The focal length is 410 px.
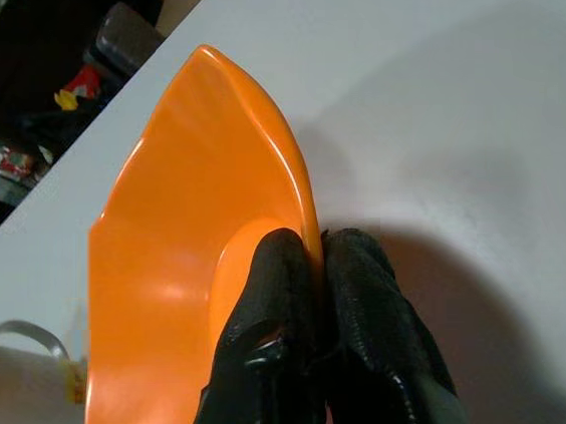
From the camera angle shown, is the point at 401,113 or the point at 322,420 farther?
the point at 401,113

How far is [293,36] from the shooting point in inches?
11.30

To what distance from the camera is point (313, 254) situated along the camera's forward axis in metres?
0.083

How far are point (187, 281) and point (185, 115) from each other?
0.085m

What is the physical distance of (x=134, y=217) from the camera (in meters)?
0.203

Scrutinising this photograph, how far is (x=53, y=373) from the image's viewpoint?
0.849ft

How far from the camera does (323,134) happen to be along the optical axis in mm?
222

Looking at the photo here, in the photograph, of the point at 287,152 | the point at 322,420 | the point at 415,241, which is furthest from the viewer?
the point at 415,241

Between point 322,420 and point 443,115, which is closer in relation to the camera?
point 322,420

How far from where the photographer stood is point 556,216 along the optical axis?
0.430 feet

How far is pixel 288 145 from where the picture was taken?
99 mm

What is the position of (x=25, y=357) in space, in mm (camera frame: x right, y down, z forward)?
(-161, 91, 256)

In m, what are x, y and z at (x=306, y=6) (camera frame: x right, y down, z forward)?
(0.016, -0.148, 0.295)

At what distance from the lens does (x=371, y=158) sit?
0.193 meters

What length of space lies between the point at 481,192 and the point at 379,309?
103 mm

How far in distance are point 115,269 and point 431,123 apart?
0.166 m

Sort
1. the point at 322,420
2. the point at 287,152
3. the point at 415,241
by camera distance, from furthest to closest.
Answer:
the point at 415,241, the point at 287,152, the point at 322,420

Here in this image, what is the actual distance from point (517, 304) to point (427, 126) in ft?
0.274

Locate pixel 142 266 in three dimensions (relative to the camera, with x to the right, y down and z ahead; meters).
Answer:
(-0.071, 0.027, 0.206)

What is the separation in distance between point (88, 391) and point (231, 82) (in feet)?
0.520

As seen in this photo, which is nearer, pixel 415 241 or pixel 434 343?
pixel 434 343

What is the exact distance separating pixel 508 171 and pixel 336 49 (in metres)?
0.137

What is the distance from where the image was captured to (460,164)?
0.525 ft
